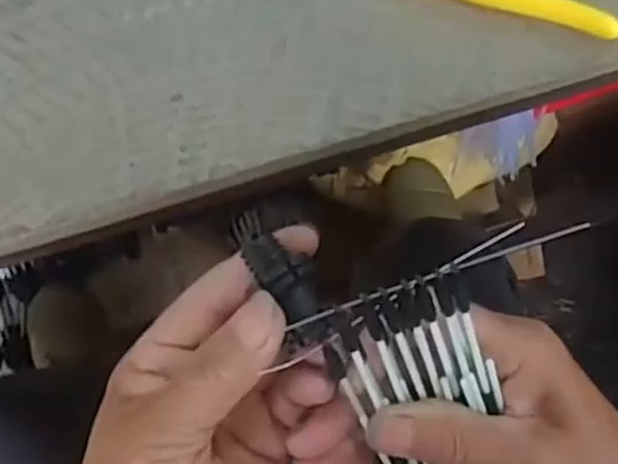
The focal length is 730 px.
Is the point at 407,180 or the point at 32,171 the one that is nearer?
the point at 32,171

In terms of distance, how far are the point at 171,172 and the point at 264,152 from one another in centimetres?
3.7

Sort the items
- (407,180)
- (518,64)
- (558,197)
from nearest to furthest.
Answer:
1. (518,64)
2. (407,180)
3. (558,197)

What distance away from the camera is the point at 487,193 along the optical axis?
100.2cm

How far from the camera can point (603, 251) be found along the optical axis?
40.99 inches

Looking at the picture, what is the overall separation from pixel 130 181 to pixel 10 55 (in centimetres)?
7.7

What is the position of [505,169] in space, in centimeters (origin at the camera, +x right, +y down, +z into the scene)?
(23.6, -7.5, 85.4)

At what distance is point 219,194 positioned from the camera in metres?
0.30

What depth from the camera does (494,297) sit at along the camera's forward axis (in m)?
0.51

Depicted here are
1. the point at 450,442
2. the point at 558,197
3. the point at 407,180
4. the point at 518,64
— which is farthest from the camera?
the point at 558,197

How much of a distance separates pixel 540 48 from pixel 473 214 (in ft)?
2.23

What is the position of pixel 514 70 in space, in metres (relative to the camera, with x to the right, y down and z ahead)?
(0.086, -0.068, 0.296)

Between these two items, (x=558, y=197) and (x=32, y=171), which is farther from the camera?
(x=558, y=197)

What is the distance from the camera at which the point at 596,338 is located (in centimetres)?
104.8

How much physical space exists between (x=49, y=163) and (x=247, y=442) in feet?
0.44

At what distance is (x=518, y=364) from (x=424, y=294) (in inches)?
2.15

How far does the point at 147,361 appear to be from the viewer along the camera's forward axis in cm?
25.9

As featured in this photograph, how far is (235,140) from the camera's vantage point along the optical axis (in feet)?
0.97

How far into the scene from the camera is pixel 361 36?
30.5 cm

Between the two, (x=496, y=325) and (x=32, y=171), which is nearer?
(x=496, y=325)

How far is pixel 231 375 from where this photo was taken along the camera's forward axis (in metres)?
0.23

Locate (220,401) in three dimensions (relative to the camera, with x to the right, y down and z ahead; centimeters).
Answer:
(-2.6, 5.1, 22.5)

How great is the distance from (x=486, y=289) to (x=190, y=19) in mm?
293
